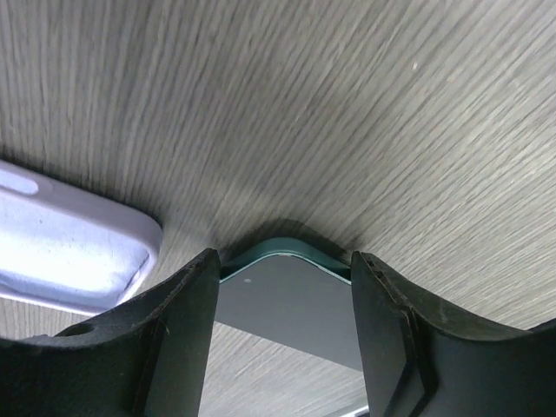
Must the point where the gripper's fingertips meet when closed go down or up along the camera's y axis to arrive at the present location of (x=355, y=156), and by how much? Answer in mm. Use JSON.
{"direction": "up", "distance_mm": 35}

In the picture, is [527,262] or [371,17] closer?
[371,17]

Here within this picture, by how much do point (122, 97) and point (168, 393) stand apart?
75 millimetres

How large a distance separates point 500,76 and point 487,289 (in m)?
0.117

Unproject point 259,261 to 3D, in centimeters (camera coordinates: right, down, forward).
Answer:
(-0.7, 2.1, 14.5)

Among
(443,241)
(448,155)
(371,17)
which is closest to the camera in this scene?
(371,17)

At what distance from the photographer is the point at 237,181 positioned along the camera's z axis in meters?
0.124

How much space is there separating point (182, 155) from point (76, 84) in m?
0.033

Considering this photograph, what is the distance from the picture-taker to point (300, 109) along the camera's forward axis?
103 millimetres

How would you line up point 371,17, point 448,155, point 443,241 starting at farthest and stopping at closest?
point 443,241 > point 448,155 > point 371,17

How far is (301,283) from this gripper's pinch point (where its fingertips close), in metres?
0.015

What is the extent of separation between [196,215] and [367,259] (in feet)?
0.205

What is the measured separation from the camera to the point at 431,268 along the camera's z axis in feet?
0.527

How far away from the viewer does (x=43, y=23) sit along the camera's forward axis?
0.088 meters

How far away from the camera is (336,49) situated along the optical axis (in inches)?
3.54

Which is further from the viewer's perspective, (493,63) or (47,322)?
(47,322)

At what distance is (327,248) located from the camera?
15.1cm

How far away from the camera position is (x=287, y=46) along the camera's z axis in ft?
0.295

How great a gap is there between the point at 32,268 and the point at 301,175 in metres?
0.124

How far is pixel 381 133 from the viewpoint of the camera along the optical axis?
10.8cm

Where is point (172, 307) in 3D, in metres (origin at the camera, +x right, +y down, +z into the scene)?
(-0.024, 0.023, 0.088)

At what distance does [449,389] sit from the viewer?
0.059 meters

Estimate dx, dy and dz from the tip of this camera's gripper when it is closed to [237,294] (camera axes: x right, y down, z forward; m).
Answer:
(-0.022, 0.019, 0.015)

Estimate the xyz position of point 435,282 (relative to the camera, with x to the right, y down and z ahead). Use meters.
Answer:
(0.073, 0.034, 0.170)

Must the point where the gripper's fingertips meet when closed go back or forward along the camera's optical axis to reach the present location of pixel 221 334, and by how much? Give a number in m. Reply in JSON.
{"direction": "forward", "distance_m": 0.069}

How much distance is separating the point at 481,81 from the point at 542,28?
0.054 feet
